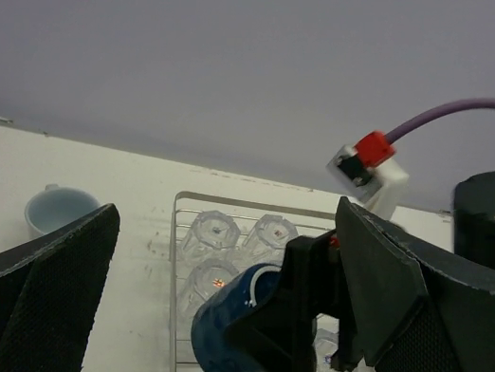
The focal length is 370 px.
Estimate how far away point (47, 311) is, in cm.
9.3
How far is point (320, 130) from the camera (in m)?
0.82
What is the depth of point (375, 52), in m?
0.72
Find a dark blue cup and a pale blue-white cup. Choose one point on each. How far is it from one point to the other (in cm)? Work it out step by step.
Dark blue cup: at (236, 371), depth ~ 30.4 cm
Pale blue-white cup: at (53, 209), depth ~ 47.3 cm
Gap across the image ~ 26.8 cm
Depth gap = 47.3 - 30.4 = 16.9 cm
Total distance = sqrt(gap across the image**2 + depth gap**2) = sqrt(26.8**2 + 16.9**2) = 31.7 cm
